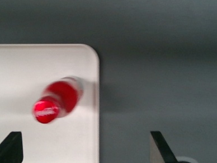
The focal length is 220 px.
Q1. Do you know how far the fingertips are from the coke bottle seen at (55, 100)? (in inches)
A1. Straight-line range from the fingertips to the coke bottle seen at (55, 100): 4.4 inches.

